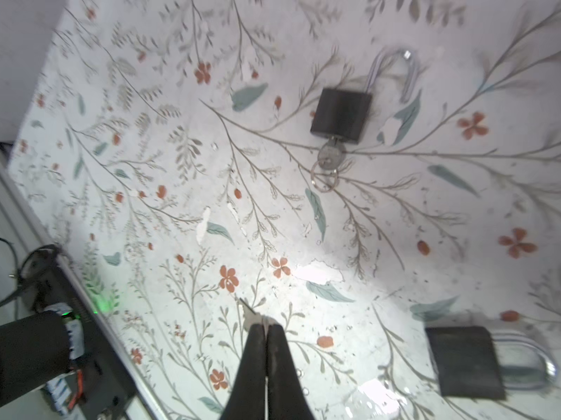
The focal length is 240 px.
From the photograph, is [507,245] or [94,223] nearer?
[507,245]

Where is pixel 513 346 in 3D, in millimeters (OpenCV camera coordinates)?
(121, 67, 131)

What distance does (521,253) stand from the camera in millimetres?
130

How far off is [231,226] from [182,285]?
0.228 ft

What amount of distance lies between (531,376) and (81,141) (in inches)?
15.83

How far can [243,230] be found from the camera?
184 mm

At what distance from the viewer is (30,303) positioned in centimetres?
26.0

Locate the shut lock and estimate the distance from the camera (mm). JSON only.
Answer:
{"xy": [464, 359], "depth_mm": 127}

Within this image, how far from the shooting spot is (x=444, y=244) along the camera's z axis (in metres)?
0.14

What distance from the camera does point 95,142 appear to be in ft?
0.80

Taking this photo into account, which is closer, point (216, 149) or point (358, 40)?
point (358, 40)

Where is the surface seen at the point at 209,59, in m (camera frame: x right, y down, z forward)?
(-0.061, -0.120, 0.194)

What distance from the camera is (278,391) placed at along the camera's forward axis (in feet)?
0.21

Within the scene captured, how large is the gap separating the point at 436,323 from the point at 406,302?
0.058ft

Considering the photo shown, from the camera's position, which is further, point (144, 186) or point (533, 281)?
point (144, 186)

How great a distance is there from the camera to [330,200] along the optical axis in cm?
16.2

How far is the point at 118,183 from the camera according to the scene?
0.23 meters

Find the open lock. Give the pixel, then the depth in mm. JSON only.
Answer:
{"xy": [340, 114], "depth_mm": 149}

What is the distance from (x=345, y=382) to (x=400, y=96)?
0.17 metres

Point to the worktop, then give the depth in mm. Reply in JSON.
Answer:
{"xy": [406, 225], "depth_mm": 147}

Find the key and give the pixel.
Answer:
[253, 321]
